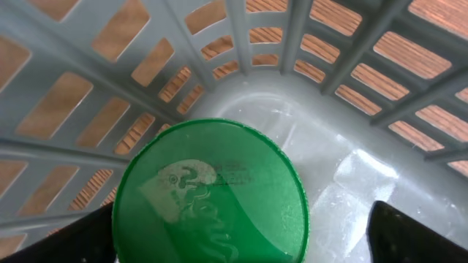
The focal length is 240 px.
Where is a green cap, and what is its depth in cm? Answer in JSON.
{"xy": [210, 205], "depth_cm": 7.7}
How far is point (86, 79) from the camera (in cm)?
8.2
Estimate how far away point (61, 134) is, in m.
0.087
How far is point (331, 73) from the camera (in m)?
0.128
